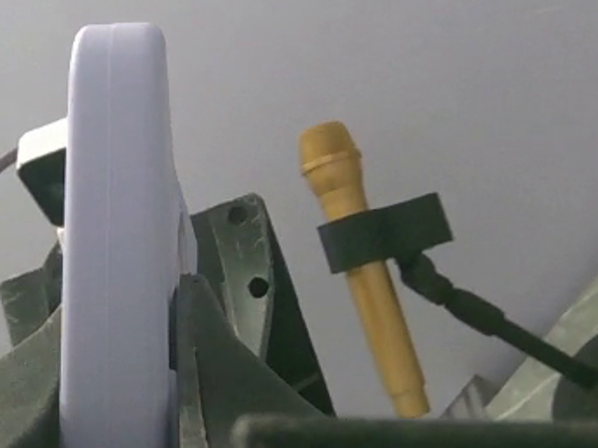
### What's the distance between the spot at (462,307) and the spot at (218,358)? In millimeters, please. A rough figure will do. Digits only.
534

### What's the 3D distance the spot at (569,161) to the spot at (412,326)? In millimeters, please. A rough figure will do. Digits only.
231

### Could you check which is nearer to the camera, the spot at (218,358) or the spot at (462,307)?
spot at (218,358)

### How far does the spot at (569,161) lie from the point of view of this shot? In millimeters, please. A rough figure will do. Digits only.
766

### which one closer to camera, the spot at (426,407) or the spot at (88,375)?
spot at (88,375)

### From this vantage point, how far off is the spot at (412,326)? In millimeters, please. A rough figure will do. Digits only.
843

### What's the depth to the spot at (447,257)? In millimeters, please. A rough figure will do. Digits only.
802

